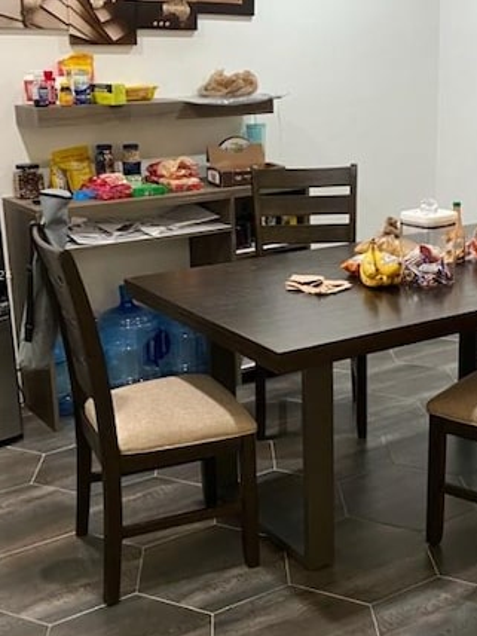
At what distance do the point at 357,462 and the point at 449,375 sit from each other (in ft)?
3.37

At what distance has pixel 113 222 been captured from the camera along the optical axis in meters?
3.97

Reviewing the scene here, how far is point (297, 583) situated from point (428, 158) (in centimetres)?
304

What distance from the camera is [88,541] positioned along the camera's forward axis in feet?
9.54

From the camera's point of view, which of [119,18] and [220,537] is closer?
[220,537]

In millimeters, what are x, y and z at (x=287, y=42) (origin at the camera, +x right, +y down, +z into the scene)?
(239, -1345, 4337)

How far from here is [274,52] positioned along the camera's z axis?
14.2 ft

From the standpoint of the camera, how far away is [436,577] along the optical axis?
262cm

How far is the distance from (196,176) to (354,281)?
1.42 m

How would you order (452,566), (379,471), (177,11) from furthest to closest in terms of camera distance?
(177,11), (379,471), (452,566)

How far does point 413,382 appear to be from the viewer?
413 cm

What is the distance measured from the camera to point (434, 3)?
4.76 metres

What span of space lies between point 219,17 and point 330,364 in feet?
7.63

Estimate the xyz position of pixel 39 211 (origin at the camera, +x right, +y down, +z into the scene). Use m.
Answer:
(-0.77, -0.42, 3.55)

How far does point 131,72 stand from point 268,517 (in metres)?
2.08

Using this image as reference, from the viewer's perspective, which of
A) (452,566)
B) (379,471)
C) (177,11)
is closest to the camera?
(452,566)

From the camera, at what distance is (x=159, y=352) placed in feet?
13.7

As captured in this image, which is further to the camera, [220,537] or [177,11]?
[177,11]

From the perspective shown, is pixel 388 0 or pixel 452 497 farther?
pixel 388 0

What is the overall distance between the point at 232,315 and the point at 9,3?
1.89 metres

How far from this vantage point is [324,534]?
2651mm

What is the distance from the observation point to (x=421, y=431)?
11.8 ft

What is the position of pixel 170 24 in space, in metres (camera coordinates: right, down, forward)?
(-0.30, -1.30, 3.97)
